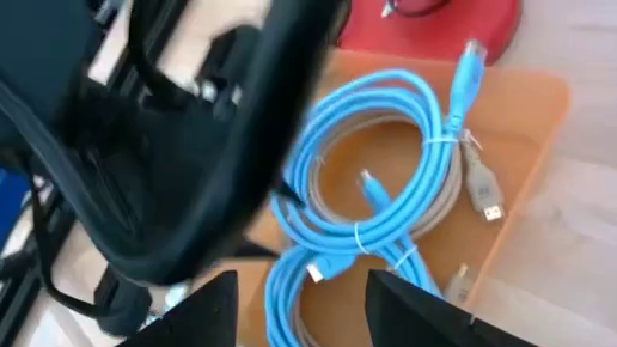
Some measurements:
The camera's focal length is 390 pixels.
(1) Quick one: fingertip distance to the shallow orange tray at (x=530, y=133)? (in metres) Return JSON.
Solution: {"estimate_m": 0.264}
